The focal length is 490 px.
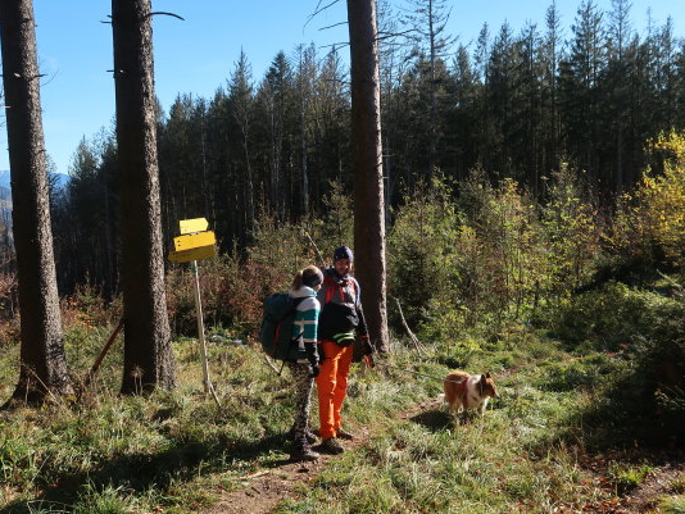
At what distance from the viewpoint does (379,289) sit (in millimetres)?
8324

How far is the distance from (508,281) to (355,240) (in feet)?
22.7

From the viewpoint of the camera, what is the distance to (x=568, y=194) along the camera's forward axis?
14.4 m

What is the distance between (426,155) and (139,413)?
1252 inches

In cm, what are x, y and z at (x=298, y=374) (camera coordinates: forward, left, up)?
(510, 46, -123)

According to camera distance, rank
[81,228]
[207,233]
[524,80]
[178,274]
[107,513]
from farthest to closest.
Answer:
[81,228], [524,80], [178,274], [207,233], [107,513]

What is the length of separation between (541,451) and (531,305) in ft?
33.3

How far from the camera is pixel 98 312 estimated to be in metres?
13.4

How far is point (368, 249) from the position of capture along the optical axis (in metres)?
8.30

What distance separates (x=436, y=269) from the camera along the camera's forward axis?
1218 centimetres

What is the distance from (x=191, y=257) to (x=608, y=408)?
559 cm

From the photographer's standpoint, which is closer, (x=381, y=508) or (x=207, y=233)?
(x=381, y=508)

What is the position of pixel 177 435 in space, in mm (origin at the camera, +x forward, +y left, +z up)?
(5147, 1704, -1850)

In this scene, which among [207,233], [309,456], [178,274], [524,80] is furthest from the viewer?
[524,80]

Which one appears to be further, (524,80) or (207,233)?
(524,80)

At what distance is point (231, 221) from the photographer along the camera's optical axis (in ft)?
151

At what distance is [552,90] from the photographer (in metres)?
39.1

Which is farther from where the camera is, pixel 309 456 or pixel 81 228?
pixel 81 228

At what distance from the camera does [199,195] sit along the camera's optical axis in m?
47.0

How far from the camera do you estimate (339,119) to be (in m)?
38.1

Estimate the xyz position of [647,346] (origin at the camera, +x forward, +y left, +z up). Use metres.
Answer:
(6.31, -4.05, -1.19)

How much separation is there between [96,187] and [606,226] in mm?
47638

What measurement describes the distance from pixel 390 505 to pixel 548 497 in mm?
1450
